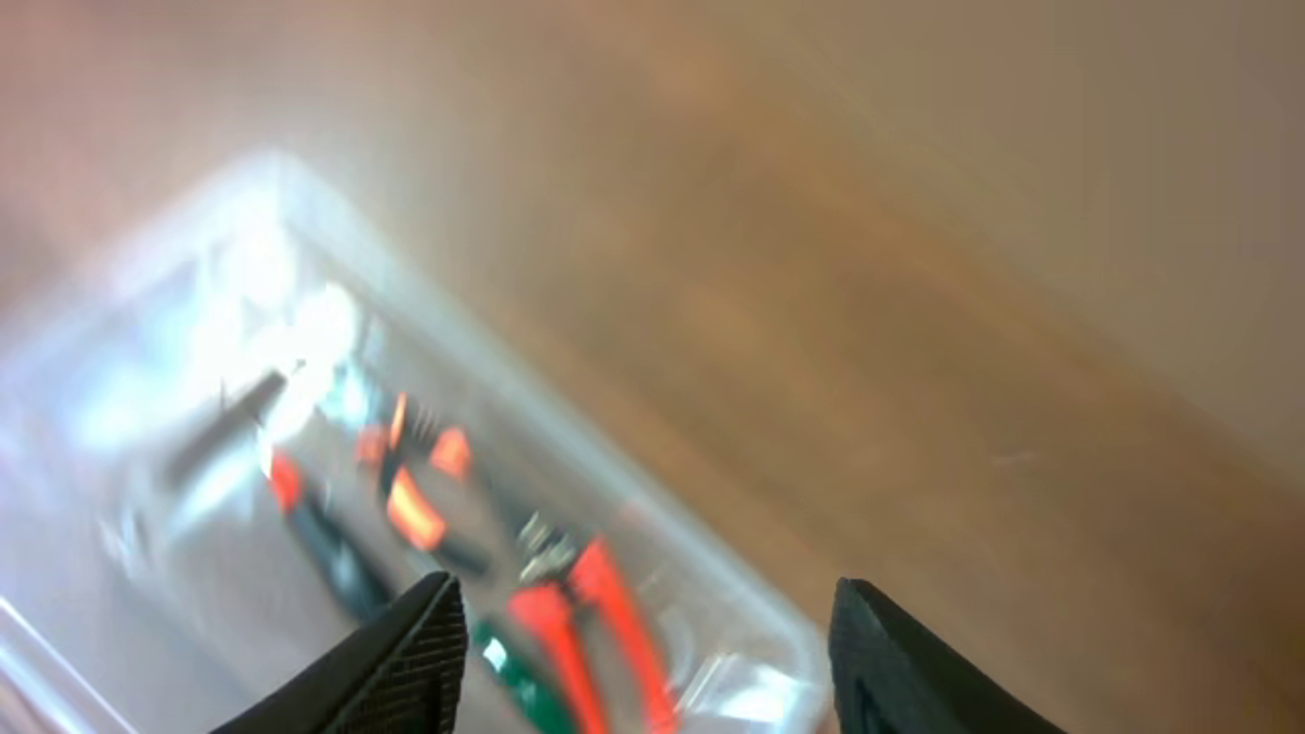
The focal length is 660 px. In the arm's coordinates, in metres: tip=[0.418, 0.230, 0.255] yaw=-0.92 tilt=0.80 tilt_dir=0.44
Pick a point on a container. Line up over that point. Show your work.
Container: at (170, 608)
Where the gripper would land: (540, 606)
Error right in the image ≈ -0.172 m
Error up in the image ≈ -0.003 m
Image right, in the arm's axes = (cos(yaw), sin(yaw)) = (cos(-0.92), sin(-0.92)) = (0.606, -0.796)
Image up, in the arm's axes = (-sin(yaw), cos(yaw)) = (0.796, 0.606)
Move = error right · image right + error up · image up = -0.172 · (0.606, -0.796) + (-0.003) · (0.796, 0.606) = (-0.107, 0.135) m
Target = tip + move = (0.418, 0.230) + (-0.107, 0.135) = (0.311, 0.365) m
Length of the move = √((-0.107)² + 0.135²) = 0.172 m
Already lined up (within 0.02 m)? 0.172 ≥ 0.02, so no
